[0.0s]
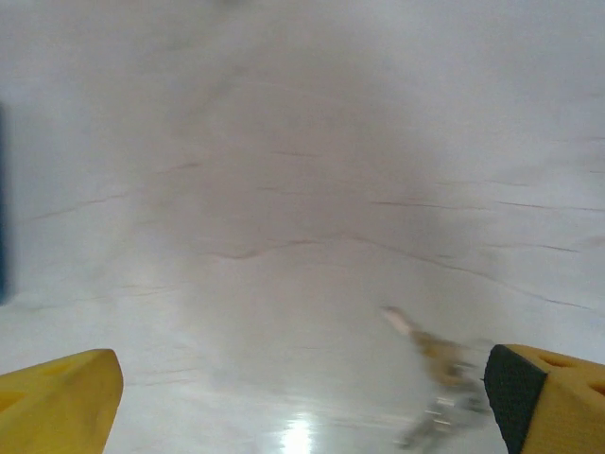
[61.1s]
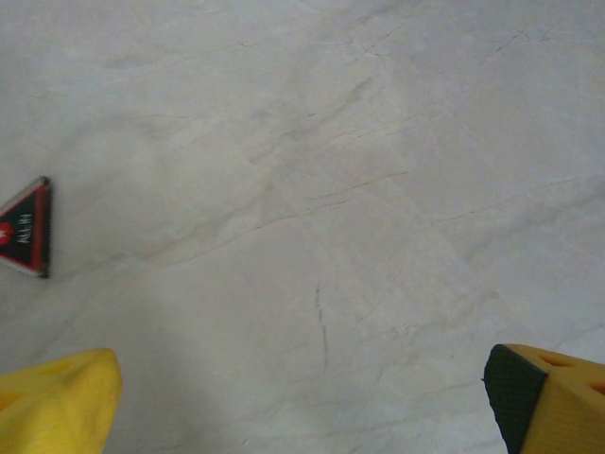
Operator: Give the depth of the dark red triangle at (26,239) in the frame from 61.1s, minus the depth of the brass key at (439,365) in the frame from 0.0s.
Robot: 7.8 centimeters
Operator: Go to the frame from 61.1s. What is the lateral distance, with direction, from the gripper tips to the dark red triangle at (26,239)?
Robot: 17.3 centimeters left
